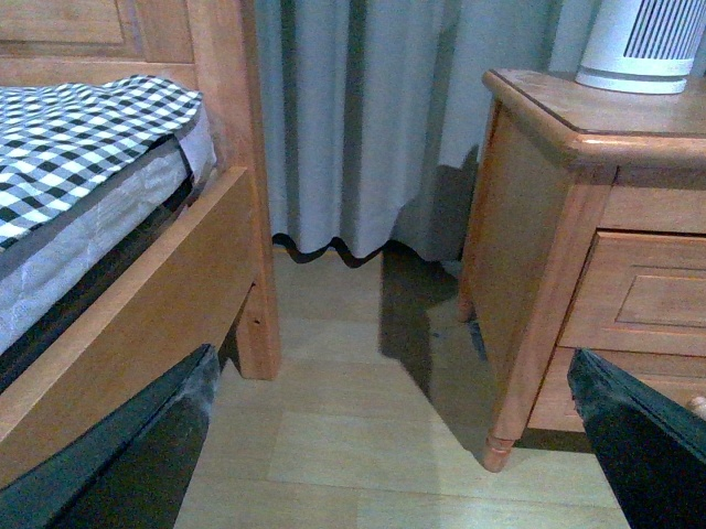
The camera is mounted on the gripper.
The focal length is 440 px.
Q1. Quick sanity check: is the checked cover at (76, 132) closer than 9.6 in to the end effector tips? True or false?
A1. False

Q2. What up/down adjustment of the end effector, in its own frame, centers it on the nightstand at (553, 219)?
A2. 4.0 in down

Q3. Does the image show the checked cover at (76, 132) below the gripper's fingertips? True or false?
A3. False

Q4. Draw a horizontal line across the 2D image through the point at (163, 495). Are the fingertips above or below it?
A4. Above

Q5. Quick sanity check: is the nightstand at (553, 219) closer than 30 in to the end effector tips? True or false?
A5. True

